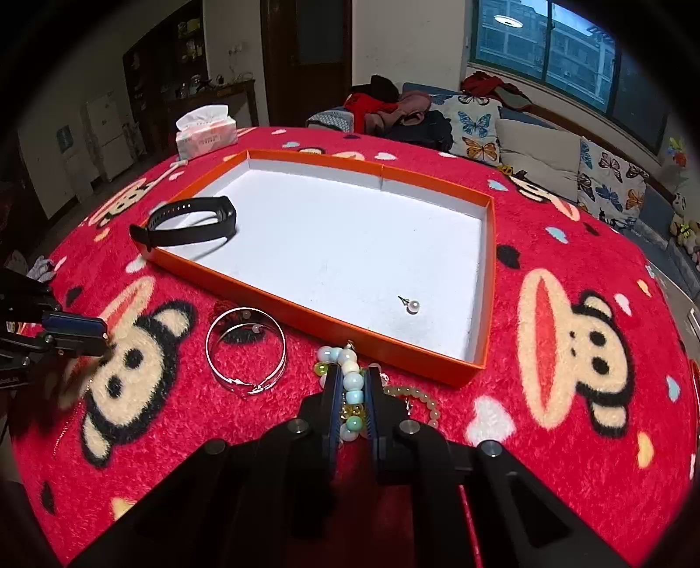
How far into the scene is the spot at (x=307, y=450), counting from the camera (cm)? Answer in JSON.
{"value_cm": 7.1}
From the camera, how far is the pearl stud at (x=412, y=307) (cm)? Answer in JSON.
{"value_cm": 17.2}
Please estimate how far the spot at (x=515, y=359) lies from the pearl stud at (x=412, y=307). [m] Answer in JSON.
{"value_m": 0.080}
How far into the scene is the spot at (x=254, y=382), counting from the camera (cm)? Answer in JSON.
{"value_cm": 14.3}
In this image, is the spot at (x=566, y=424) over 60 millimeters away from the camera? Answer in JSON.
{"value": true}
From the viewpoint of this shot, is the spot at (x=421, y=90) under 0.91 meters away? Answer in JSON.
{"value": false}
